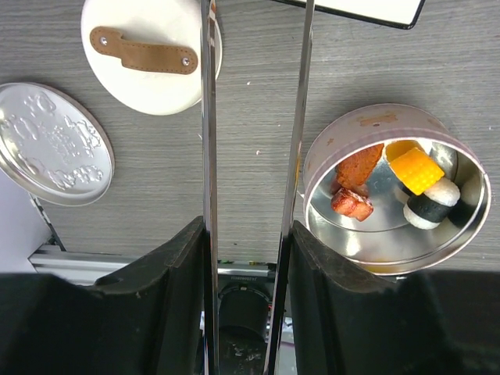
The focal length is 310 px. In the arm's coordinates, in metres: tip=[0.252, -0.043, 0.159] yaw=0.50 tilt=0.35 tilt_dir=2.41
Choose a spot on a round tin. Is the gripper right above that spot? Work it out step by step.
Round tin: pixel (387, 246)
Where the gripper would land: (268, 121)
Offset right in the image: about 0.125 m
Offset up in the image: about -0.111 m
Image right, in the arm's axes = (cos(yaw), sin(yaw)) = (cos(0.50), sin(0.50)) = (0.878, 0.479)
Image up, in the arm's axes = (-sin(yaw), cos(yaw)) = (-0.479, 0.878)
Move = offset right * image right + offset up * image up = 0.125 * (0.878, 0.479) + (-0.111) * (-0.479, 0.878) = (0.163, -0.038) m
Goal = tip + move = (0.252, -0.043) + (0.163, -0.038) = (0.415, -0.081) m
Distance to move = sqrt(0.163^2 + (-0.038)^2) = 0.167 m
Lined up (within 0.02 m)? 0.167 >= 0.02, so no
